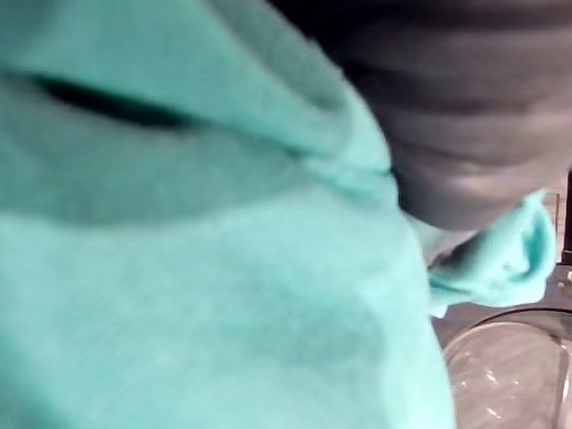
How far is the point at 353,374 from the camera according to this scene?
66 mm

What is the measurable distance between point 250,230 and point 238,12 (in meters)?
0.033

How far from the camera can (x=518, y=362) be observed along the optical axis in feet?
1.361

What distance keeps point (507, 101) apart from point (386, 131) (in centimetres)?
2.2

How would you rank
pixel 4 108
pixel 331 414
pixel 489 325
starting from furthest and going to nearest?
1. pixel 489 325
2. pixel 331 414
3. pixel 4 108

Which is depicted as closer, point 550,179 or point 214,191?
point 214,191

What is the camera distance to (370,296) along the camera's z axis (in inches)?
2.66

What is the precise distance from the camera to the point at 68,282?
0.157 feet

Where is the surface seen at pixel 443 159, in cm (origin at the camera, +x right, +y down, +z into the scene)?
(3.4, -1.2, 7.2)

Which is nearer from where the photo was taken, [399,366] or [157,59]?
[157,59]

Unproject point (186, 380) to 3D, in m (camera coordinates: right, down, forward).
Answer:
(-0.015, 0.025, 0.051)

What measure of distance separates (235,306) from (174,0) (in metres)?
0.045

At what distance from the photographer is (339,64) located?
0.063 m

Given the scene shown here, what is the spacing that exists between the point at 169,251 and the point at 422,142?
5.4 cm

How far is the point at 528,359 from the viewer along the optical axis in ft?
1.340

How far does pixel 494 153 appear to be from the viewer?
6.9cm

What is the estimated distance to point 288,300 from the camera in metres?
0.062

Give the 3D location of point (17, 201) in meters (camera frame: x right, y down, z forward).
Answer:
(-0.036, -0.002, 0.045)

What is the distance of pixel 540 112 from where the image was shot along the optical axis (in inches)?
2.43

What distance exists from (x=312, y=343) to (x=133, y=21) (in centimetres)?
5.7

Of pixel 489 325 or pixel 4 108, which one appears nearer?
pixel 4 108

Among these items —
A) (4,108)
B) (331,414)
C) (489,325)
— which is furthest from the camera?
(489,325)

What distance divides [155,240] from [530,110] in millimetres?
70
